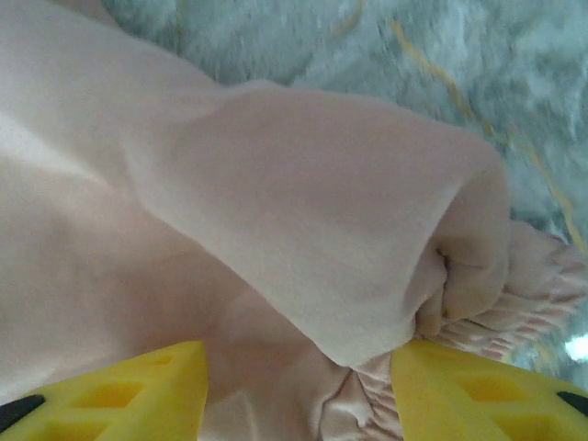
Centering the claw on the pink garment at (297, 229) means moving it 0.0 in to the left and 1.5 in up.
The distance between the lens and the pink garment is 2.9 in.
